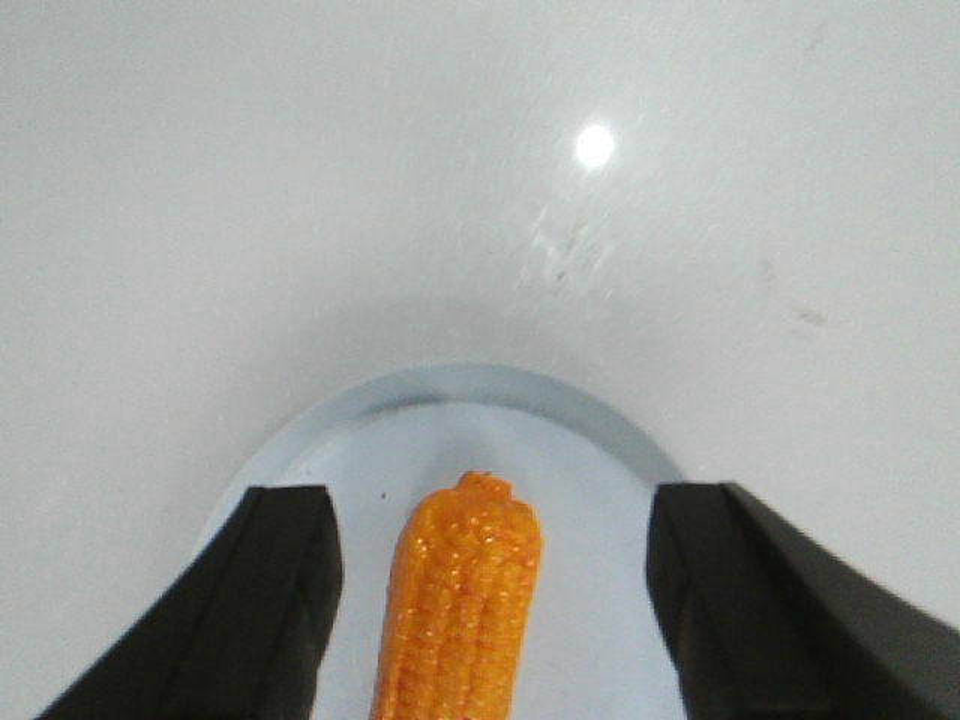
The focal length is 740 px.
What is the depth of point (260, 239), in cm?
26.9
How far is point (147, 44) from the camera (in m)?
0.28
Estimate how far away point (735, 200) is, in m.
0.27
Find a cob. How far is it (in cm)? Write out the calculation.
Pixel: (458, 602)
Opposite edges: (390, 590), (528, 609)
Size in pixels = sqrt((528 - 390)**2 + (609 - 590)**2) = 139 px
Actual size ~ 4.0 cm
Distance = focal length * actual size / size in pixels = 740 * 4.0 / 139 = 21.3 cm
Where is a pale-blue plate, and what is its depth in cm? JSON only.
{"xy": [600, 452], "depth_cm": 25.3}
